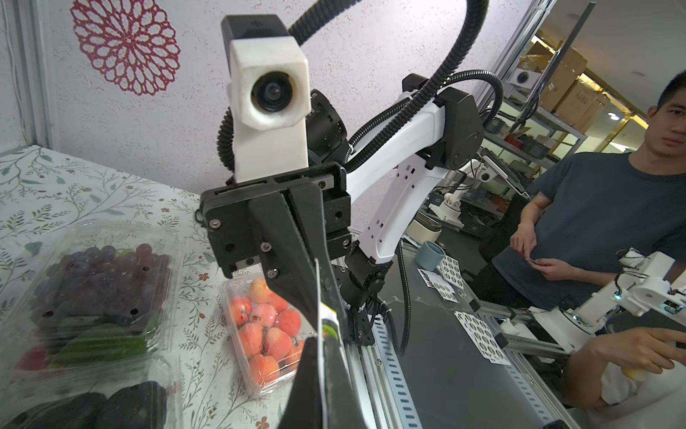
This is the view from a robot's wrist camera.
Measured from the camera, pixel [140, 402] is 0.226 metres away.
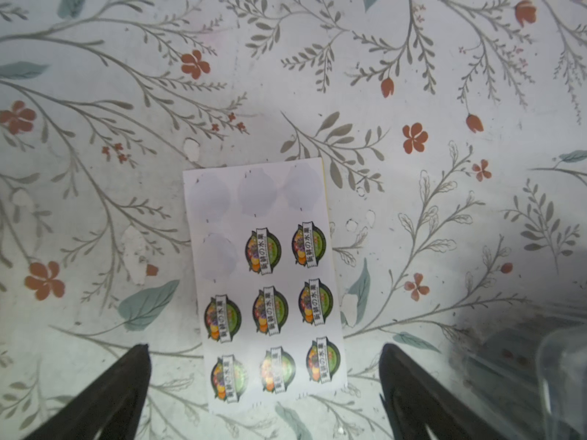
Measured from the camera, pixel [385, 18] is 0.142 metres away.
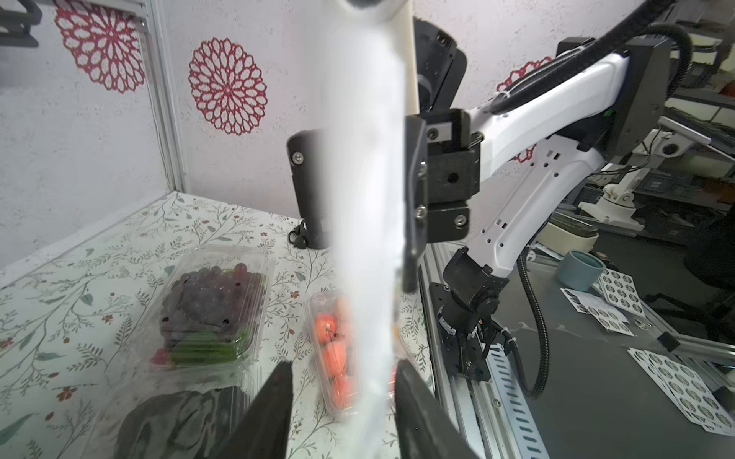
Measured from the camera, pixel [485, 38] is 0.530 metres away.
